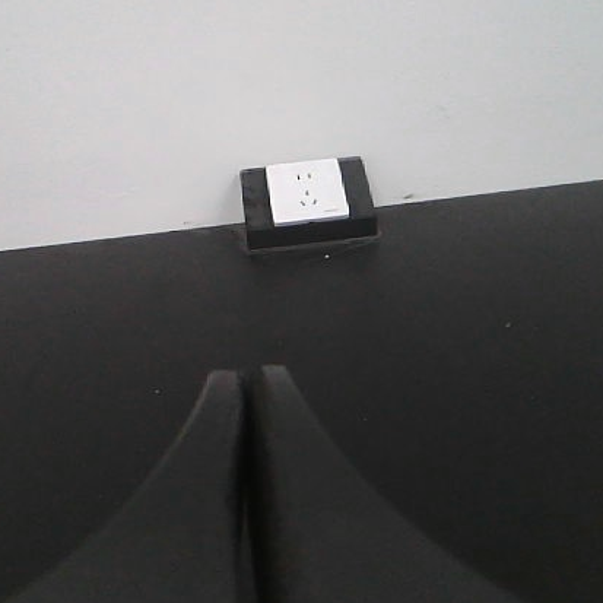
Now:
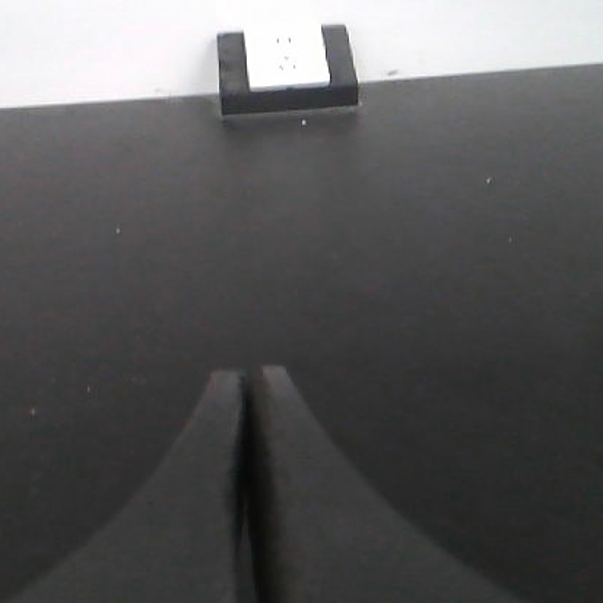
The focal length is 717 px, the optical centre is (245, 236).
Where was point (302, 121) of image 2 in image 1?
[325, 256]
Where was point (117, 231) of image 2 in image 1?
[156, 392]
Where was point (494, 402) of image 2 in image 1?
[526, 593]
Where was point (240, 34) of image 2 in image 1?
[262, 170]
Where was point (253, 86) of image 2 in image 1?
[277, 222]
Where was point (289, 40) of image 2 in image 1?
[309, 176]
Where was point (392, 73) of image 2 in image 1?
[407, 197]
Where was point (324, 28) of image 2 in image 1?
[341, 161]
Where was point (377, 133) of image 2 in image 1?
[398, 268]
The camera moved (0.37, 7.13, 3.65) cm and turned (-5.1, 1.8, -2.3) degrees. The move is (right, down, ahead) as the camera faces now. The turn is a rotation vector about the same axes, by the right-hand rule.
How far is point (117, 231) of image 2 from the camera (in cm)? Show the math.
Same point in image 1: (156, 392)
Lens distortion: small
Corrected for the turn = (156, 392) rotated by (5.1, -1.8, 2.3) degrees = (130, 323)
Disparity in y = 323 − 231 = 92 px
Pixels from centre = 323 − 236 = 87 px
Depth = (focal length × move down − pixels from centre × move ahead) / disparity = (717 × 7.13 − 87 × 3.65) / 92 = (5112.21 − 317.55) / 92 = 4794.66 / 92 = 52.1 cm
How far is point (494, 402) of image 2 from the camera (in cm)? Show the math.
Same point in image 1: (526, 593)
Lens distortion: small
Corrected for the turn = (526, 593) rotated by (5.1, -1.8, 2.3) degrees = (477, 523)
Disparity in y = 523 − 402 = 121 px
Pixels from centre = 523 − 236 = 287 px
Depth = (focal length × move down − pixels from centre × move ahead) / disparity = (717 × 7.13 − 287 × 3.65) / 121 = (5112.21 − 1047.55) / 121 = 4064.66 / 121 = 33.6 cm
